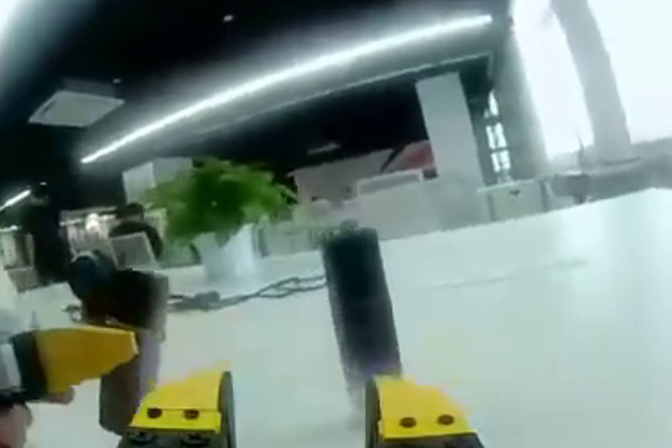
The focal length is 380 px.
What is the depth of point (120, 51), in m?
2.832
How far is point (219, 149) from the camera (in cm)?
509.6
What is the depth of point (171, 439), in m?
0.066
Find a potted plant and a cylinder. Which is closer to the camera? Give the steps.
Potted plant: pixel (221, 203), depth: about 87.4 cm
Cylinder: pixel (357, 301), depth: about 20.0 cm
Comparison: 20.0 < 87.4
Closer: cylinder
